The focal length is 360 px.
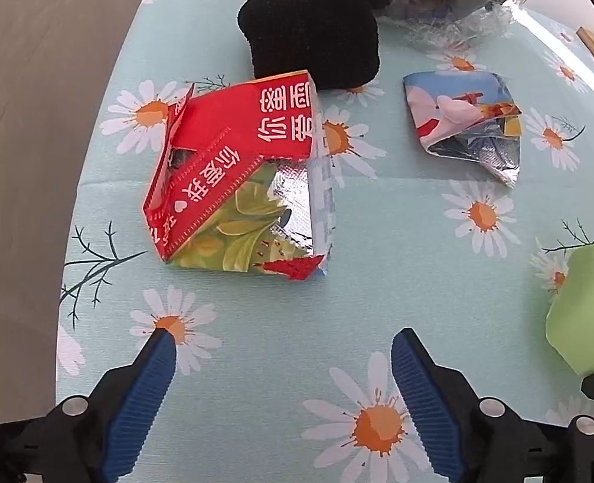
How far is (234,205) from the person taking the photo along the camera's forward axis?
0.14m

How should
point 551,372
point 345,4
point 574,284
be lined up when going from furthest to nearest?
point 345,4, point 551,372, point 574,284

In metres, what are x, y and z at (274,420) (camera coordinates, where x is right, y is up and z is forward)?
(-0.009, -0.076, 0.142)

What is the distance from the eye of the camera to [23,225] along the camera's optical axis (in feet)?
1.25

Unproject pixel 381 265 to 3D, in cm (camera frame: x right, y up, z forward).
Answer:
(4.2, -1.2, 17.6)

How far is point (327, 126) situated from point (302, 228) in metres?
0.09

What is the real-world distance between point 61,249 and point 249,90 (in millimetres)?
490

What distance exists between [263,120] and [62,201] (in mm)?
504

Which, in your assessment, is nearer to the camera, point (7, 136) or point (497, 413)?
point (497, 413)

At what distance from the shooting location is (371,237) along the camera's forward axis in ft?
0.60

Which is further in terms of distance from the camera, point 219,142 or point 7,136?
point 7,136

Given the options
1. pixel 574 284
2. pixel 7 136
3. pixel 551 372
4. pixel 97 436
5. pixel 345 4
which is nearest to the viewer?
pixel 97 436

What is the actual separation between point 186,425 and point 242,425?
0.078 ft

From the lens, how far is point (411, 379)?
0.311 ft

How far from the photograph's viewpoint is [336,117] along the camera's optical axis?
21.2cm

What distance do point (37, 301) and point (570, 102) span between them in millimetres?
688

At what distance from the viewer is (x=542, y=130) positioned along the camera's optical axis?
0.24 m

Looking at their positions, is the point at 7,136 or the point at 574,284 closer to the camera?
the point at 574,284

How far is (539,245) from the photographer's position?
0.639 ft

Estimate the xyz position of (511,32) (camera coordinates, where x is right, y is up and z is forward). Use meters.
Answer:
(0.245, 0.234, 0.310)

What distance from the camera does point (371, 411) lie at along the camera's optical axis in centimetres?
14.8

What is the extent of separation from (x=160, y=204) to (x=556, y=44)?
19.66 inches

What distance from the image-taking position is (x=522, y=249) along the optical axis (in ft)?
0.63
